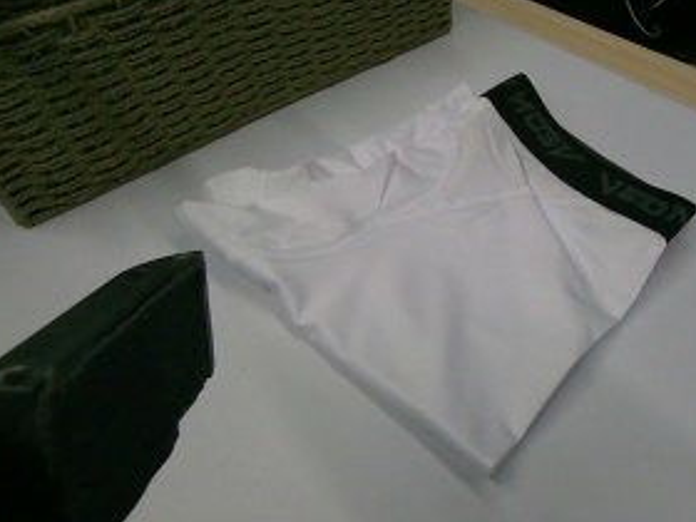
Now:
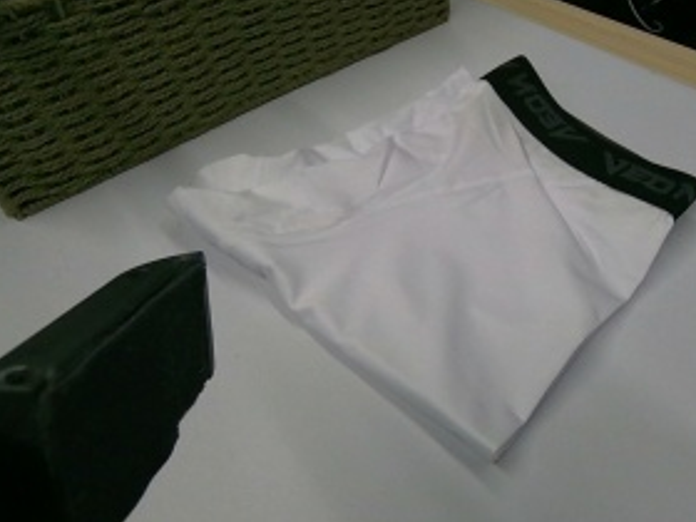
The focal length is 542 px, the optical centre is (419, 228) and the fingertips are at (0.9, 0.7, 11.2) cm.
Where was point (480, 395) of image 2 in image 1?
[477, 412]
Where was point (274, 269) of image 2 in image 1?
[279, 284]
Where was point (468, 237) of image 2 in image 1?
[467, 255]
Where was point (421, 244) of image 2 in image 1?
[421, 262]
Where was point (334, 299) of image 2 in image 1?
[337, 315]
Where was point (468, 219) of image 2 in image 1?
[468, 238]
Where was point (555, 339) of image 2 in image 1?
[550, 358]
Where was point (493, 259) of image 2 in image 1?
[491, 278]
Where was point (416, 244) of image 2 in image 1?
[417, 262]
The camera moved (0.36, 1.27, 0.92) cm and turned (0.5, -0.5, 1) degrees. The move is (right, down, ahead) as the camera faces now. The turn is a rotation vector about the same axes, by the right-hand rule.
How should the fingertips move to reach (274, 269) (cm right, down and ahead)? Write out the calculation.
Same point in image 1: (279, 284)
Lens distortion: small
With the camera's turn undone = (279, 284) rotated by (-0.5, 0.5, -1) degrees = (285, 291)
Disparity in y = 291 - 269 = 22 px
Pixels from centre = 291 - 228 = 63 px
Depth = (focal length * move down - pixels from centre * move ahead) / disparity = (542 * 1.27 - 63 * 0.92) / 22 = (688.34 - 57.96) / 22 = 630.38 / 22 = 28.7 cm
Right of the camera = (x - centre x) * depth / focal length = (274 - 419) * 28.7 / 542 = -7.7 cm
Down from the camera = (y - centre y) * depth / focal length = (269 - 228) * 28.7 / 542 = 2.2 cm
Offset = (right, down, depth) - fingertips = (-7.7, 2.2, 28.7) - (0.9, 0.7, 11.2) = (-8.6, 1.5, 17.5) cm
If I closed now, would that point be between the fingertips? no
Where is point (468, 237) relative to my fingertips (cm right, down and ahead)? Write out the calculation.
Same point in image 1: (467, 255)
Lens distortion: small
With the camera's turn undone = (467, 255) rotated by (-0.5, 0.5, -1) degrees = (472, 259)
Disparity in y = 259 - 237 = 22 px
Pixels from centre = 259 - 228 = 31 px
Depth = (focal length * move down - pixels from centre * move ahead) / disparity = (542 * 1.27 - 31 * 0.92) / 22 = (688.34 - 28.52) / 22 = 659.82 / 22 = 30.0 cm
Right of the camera = (x - centre x) * depth / focal length = (468 - 419) * 30.0 / 542 = 2.7 cm
Down from the camera = (y - centre y) * depth / focal length = (237 - 228) * 30.0 / 542 = 0.5 cm
Offset = (right, down, depth) - fingertips = (2.7, 0.5, 30.0) - (0.9, 0.7, 11.2) = (1.8, -0.2, 18.8) cm
If I closed now, would that point be between the fingertips? no
